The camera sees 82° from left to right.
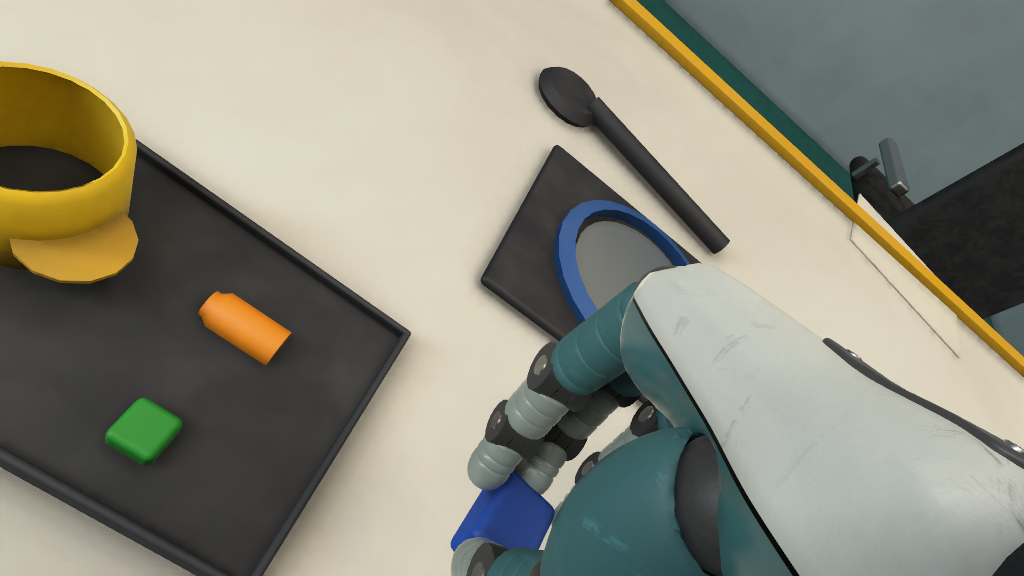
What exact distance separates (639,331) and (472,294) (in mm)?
257

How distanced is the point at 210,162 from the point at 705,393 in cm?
31.0

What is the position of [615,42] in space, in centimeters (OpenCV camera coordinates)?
(12.1, -28.7, 68.7)

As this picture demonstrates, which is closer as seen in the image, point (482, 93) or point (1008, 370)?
point (482, 93)

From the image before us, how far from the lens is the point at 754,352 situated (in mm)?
99

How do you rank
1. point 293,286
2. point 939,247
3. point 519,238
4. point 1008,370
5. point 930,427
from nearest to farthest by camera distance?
point 930,427, point 293,286, point 519,238, point 1008,370, point 939,247

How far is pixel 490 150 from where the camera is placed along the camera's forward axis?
0.460 m

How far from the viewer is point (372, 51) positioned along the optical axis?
441 mm

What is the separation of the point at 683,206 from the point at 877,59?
128.45 inches

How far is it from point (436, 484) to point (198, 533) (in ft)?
0.363

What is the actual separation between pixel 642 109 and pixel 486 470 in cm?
54.2

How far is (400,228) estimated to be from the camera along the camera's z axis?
1.220 ft

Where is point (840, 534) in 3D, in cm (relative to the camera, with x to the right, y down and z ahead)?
(3.8, 2.9, 6.9)

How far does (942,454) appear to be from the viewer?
70 mm

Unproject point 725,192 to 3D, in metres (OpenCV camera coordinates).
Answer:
(0.236, -0.106, 0.652)

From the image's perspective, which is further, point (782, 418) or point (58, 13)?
point (58, 13)

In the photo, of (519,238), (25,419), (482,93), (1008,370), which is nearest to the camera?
(25,419)

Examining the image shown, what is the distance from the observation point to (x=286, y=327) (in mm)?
290

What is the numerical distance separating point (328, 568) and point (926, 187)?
13.406ft

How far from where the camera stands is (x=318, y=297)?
30.7 cm

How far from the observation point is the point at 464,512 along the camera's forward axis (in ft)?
0.993

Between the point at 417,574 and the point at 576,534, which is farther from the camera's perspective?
the point at 417,574

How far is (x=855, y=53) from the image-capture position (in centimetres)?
308.6
